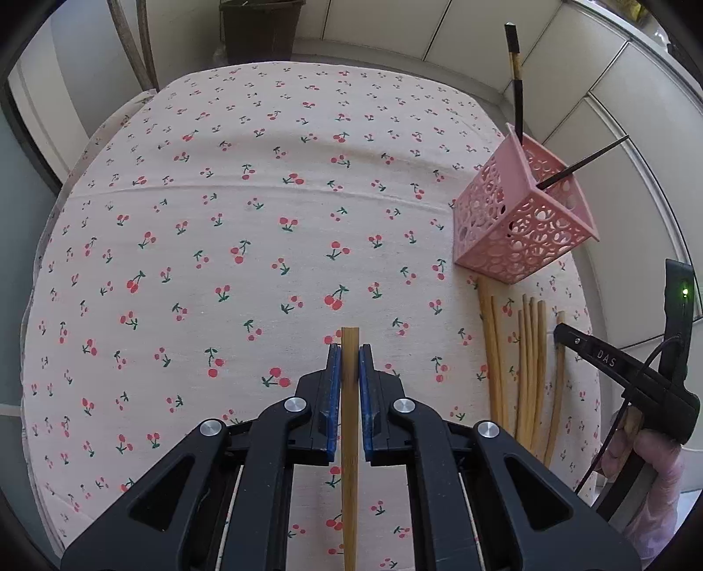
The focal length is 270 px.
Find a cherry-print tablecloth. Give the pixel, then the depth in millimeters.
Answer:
(246, 229), 187 millimeters

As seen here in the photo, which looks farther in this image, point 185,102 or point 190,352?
point 185,102

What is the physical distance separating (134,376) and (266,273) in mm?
122

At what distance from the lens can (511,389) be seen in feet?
0.610

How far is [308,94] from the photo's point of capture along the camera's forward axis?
251mm

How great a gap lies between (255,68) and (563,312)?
19.08 inches

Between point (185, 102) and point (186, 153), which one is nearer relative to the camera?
point (186, 153)

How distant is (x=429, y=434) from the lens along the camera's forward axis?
6.0 cm

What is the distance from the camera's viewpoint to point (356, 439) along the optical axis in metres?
0.116

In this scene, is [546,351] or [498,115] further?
[498,115]

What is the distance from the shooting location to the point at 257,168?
8.23 inches

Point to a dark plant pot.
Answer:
(259, 29)

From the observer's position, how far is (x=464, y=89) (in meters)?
0.887

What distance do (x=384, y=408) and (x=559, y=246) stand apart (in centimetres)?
17.2

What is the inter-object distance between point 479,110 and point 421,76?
2.652ft

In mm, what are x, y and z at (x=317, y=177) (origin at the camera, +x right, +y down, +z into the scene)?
(-28, -93, 216)

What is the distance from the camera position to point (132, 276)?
0.155 m

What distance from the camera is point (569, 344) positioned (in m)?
0.190

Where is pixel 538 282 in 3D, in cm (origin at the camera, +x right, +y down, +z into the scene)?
(19.4, -0.5, 23.2)
